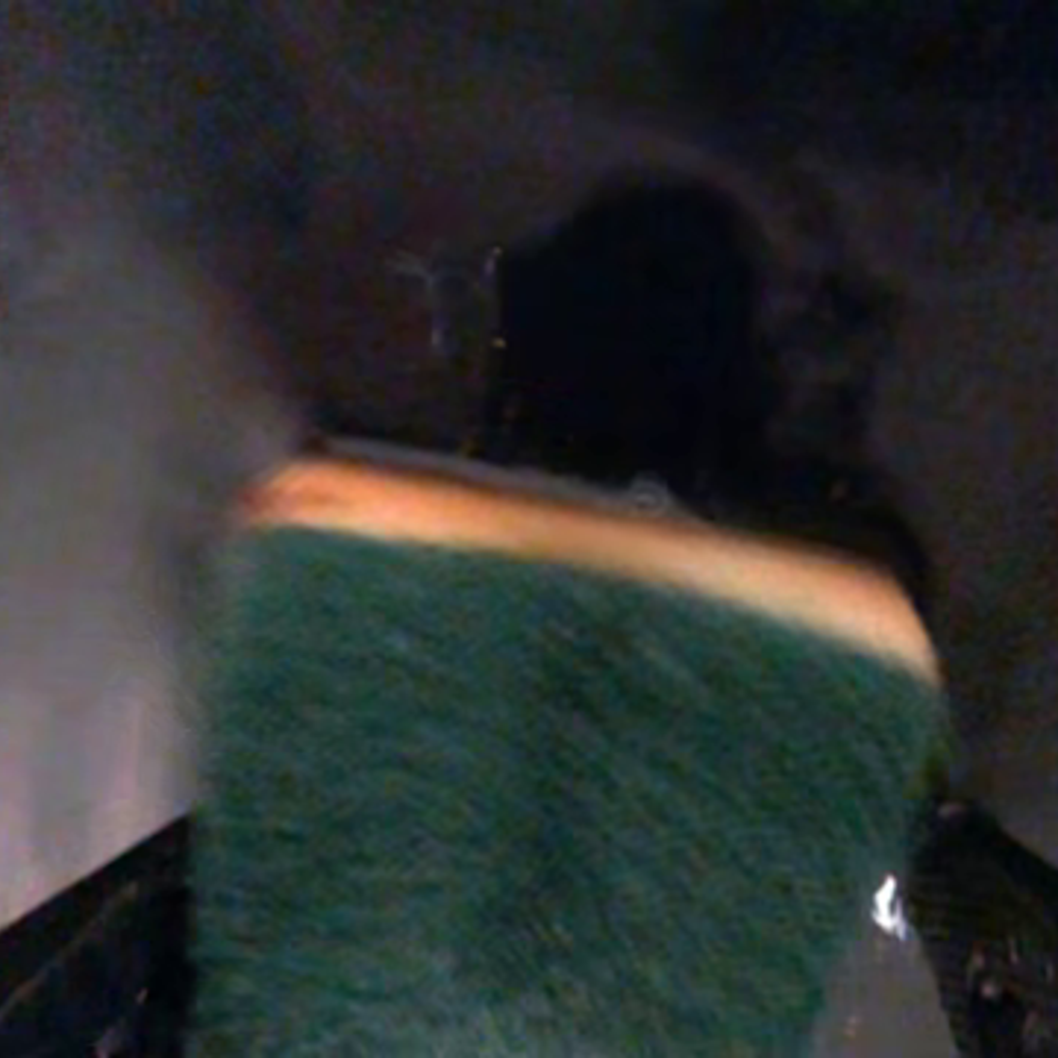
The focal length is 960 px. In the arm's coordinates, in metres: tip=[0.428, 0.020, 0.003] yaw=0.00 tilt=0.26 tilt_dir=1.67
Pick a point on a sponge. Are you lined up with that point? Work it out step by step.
Sponge: pixel (559, 768)
Spot straight below the gripper: (570, 868)
Gap right in the picture: about 0.000 m
Gap up in the picture: about 0.016 m
Picture right, in the arm's axes = (cos(yaw), sin(yaw)) = (cos(0.00), sin(0.00)) = (1.000, 0.000)
Picture up, in the arm's axes = (-sin(yaw), cos(yaw)) = (0.000, 1.000)
Move = gap right * picture right + gap up * picture up = 0.000 * (1.000, 0.000) + 0.016 * (0.000, 1.000) = (0.000, 0.016) m
Goal = tip + move = (0.428, 0.020) + (0.000, 0.016) = (0.428, 0.036) m
Distance to move = sqrt(0.000^2 + 0.016^2) = 0.016 m
Lined up (within 0.02 m)? 0.016 < 0.02, so yes
